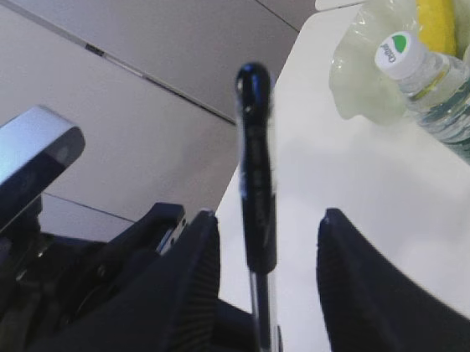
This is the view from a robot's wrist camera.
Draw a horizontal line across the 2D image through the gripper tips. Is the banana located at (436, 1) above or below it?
Above
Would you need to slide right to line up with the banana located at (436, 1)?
Yep
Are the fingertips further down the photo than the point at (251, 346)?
Nope
